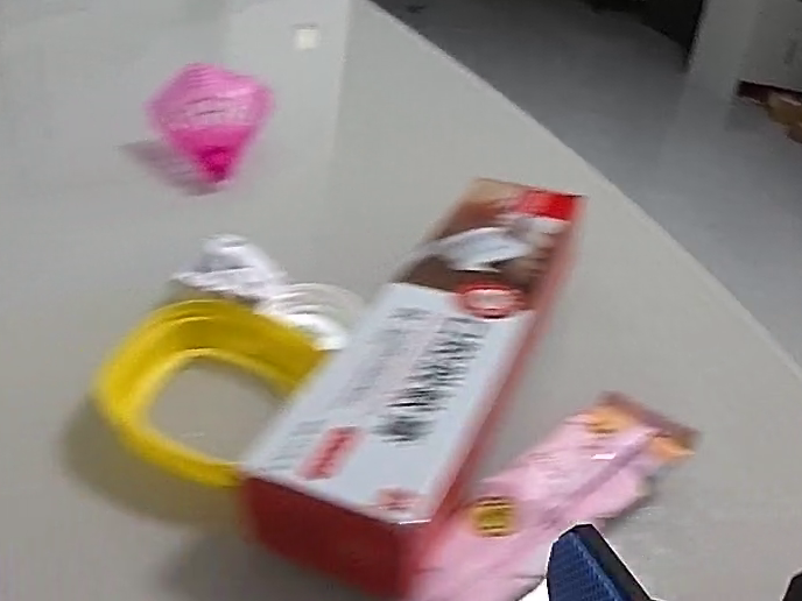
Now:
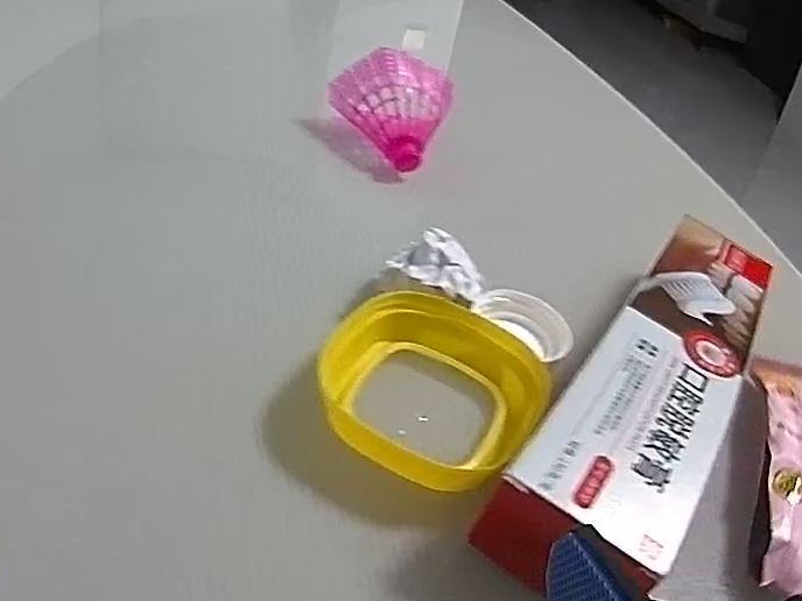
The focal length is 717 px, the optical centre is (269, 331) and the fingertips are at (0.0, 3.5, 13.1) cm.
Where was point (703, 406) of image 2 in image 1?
[481, 352]
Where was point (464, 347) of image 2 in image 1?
[254, 345]
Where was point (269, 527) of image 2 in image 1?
[61, 534]
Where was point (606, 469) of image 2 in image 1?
[348, 438]
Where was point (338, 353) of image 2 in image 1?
[123, 367]
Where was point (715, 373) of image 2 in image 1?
[497, 317]
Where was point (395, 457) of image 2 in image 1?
[174, 458]
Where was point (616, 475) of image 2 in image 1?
[357, 441]
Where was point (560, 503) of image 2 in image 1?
[292, 481]
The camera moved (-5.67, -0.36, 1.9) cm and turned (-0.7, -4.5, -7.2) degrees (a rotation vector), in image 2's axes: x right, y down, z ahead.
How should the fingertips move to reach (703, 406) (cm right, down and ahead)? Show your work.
Match in image 1: (481, 352)
Lens distortion: too large to triangulate
Depth ≈ 20.3 cm
Right of the camera ≈ 14.2 cm
Down from the camera ≈ 2.4 cm
Offset = (right, down, depth) − fingertips = (14.2, 2.4, 20.3) − (0.0, 3.5, 13.1) = (14.2, -1.1, 7.2) cm
Would closing now pinch that exact spot? no
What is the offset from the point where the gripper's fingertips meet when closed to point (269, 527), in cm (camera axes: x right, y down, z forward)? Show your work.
Match in image 1: (61, 534)
Lens distortion: too large to triangulate
Depth ≈ 20.3 cm
Right of the camera ≈ 0.0 cm
Down from the camera ≈ 5.7 cm
Offset = (right, down, depth) − fingertips = (0.0, 5.7, 20.3) − (0.0, 3.5, 13.1) = (0.0, 2.2, 7.2) cm
Would closing now pinch that exact spot? no
